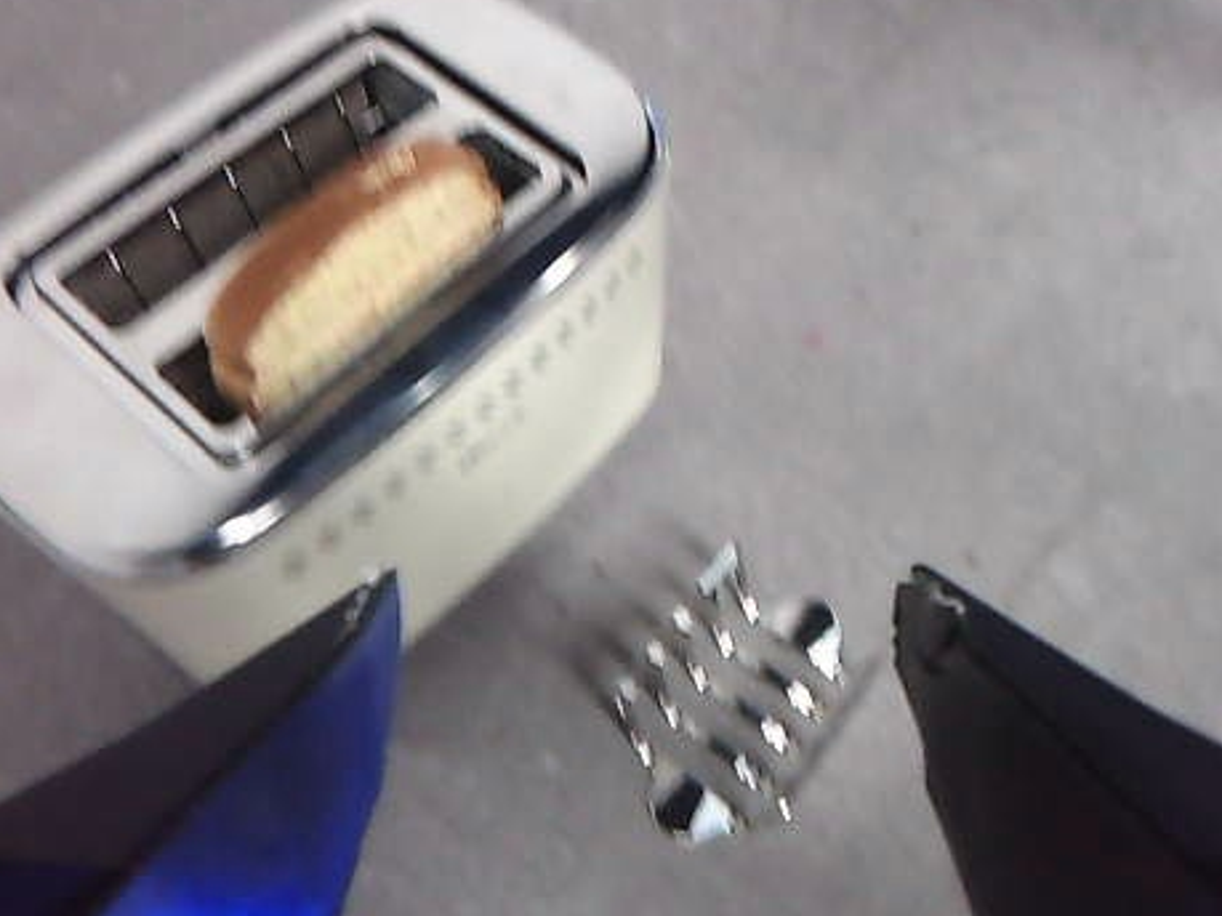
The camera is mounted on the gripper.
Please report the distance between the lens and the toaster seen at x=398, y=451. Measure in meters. Its depth is about 0.390m.
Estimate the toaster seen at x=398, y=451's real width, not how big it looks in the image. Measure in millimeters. About 253mm.
